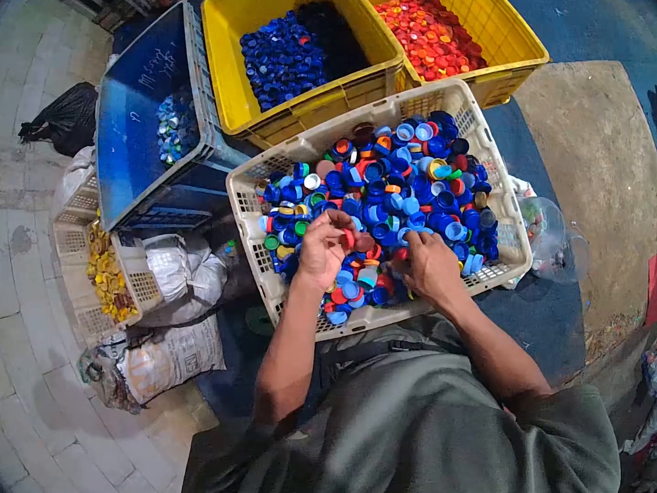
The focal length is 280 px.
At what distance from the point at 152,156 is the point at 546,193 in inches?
69.50

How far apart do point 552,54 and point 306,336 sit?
205.7 cm

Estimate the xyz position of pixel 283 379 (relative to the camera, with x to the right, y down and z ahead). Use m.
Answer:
(-0.069, 0.195, 0.377)

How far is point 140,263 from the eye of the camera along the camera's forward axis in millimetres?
720

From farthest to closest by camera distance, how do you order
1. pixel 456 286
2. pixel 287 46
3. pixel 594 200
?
pixel 594 200, pixel 287 46, pixel 456 286

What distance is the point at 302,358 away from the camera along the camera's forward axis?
15.48 inches

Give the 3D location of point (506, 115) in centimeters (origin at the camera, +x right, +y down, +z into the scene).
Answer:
(90.3, -68.1, 111.3)

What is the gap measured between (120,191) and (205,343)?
96.3 centimetres

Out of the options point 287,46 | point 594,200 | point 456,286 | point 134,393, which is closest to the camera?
point 456,286

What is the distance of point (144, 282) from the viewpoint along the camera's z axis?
693mm

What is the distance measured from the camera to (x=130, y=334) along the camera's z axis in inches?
40.24

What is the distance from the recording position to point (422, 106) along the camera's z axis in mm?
453

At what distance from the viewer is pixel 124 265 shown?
61.3 centimetres

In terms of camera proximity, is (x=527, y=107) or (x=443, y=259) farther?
(x=527, y=107)

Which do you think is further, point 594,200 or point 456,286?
point 594,200

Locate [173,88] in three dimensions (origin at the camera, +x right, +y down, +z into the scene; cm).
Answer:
(-65.3, -63.1, 87.7)

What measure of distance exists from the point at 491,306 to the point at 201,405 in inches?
70.91

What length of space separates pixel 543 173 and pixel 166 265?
5.731 feet

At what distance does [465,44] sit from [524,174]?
2.416 ft

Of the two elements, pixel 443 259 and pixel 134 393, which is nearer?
pixel 443 259

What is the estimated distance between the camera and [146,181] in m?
0.744

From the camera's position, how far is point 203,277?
1.071 meters

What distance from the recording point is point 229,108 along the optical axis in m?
0.566
